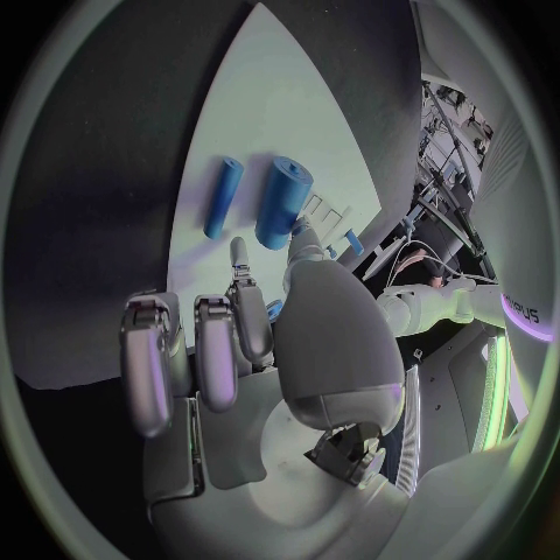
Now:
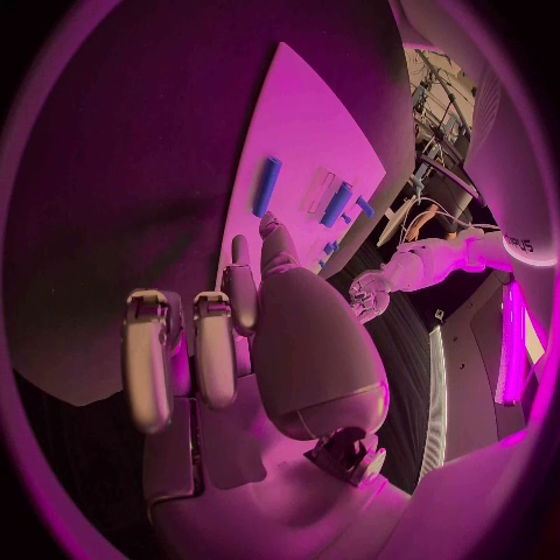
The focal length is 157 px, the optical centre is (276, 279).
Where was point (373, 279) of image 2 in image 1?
hidden
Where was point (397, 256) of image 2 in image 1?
[383, 299]
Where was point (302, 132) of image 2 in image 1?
[280, 134]
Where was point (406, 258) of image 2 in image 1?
[392, 303]
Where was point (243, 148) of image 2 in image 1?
[191, 142]
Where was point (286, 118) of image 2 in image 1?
[256, 109]
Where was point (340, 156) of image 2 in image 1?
[330, 178]
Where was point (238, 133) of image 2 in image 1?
[185, 121]
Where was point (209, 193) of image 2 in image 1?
[147, 196]
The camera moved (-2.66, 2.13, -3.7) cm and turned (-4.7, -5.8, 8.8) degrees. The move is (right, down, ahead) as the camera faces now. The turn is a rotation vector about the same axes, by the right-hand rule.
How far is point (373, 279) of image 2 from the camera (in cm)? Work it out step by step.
Same point in image 1: hidden, so can't triangulate
Depth ≈ 41.7 cm
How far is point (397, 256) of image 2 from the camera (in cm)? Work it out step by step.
Same point in image 1: (383, 299)
Lens distortion: too large to triangulate
Depth ≈ 36.5 cm
